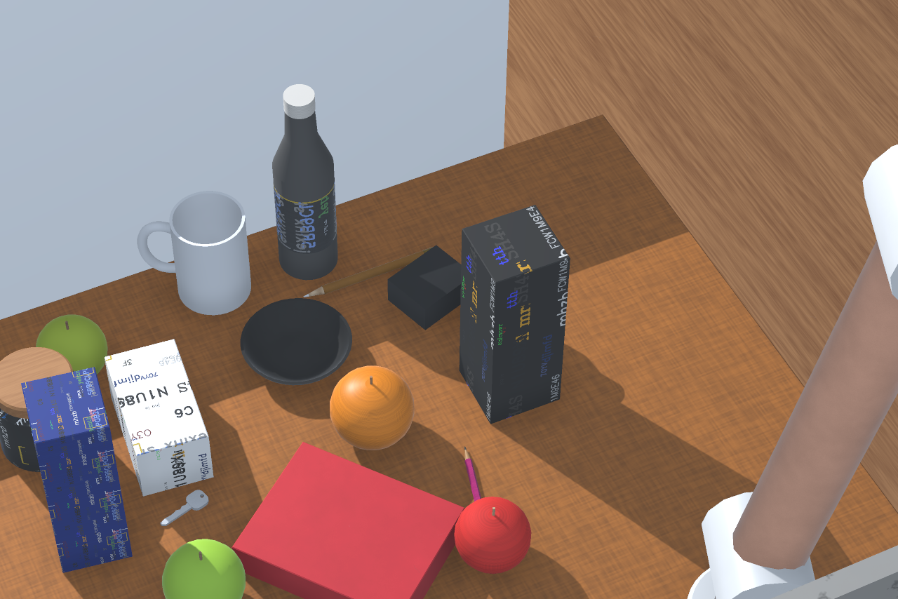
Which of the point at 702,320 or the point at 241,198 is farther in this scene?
the point at 241,198

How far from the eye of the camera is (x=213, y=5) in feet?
7.890

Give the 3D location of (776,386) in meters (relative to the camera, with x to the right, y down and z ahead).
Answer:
(0.319, 0.085, 2.187)

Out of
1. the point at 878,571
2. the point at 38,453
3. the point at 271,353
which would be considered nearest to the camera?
the point at 878,571

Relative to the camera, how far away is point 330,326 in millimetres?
2216

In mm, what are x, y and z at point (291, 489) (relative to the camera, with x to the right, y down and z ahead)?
(-145, 174, 2059)

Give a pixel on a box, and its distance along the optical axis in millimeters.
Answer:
[159,417], 2075 millimeters

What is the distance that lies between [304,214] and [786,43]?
1.803 m

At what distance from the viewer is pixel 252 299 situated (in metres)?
2.255

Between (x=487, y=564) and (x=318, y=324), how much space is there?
0.344 m

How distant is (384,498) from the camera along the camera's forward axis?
2053 millimetres

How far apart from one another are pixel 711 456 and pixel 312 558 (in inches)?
15.72

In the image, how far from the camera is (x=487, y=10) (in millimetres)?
2601

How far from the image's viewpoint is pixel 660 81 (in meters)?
3.752

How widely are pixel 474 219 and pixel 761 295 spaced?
120.9 cm

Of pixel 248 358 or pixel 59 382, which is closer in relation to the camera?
pixel 59 382

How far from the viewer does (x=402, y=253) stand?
7.534 feet

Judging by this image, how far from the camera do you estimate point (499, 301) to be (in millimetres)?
2019

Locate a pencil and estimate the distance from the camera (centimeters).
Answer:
(471,476), 210.6 centimeters
